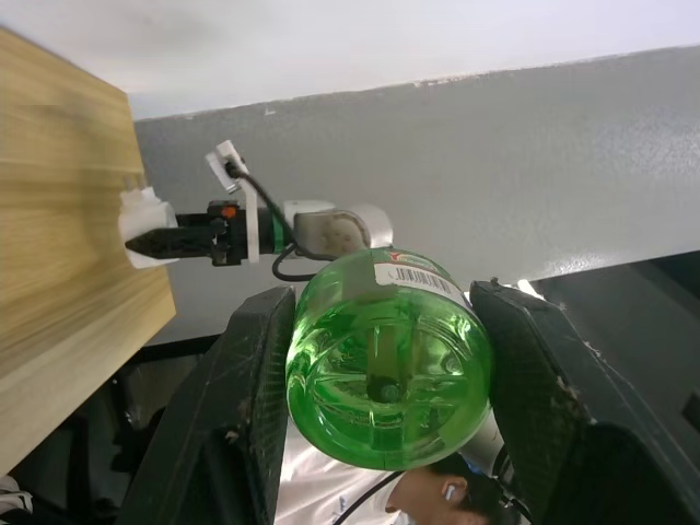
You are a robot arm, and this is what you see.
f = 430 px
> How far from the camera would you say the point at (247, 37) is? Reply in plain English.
From the viewpoint of this photo, the point at (247, 37) is 38.8 centimeters away.
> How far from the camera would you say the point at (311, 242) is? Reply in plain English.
From the viewpoint of this photo, the point at (311, 242) is 39.2 centimeters away.
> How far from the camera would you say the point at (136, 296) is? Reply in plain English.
From the viewpoint of this photo, the point at (136, 296) is 44.5 centimeters away.
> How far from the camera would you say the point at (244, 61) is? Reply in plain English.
From the viewpoint of this photo, the point at (244, 61) is 45.1 centimeters away.
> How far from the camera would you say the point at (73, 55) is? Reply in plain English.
From the viewpoint of this photo, the point at (73, 55) is 36.3 centimeters away.
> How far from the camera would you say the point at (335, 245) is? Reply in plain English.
From the viewpoint of this photo, the point at (335, 245) is 38.7 centimeters away.
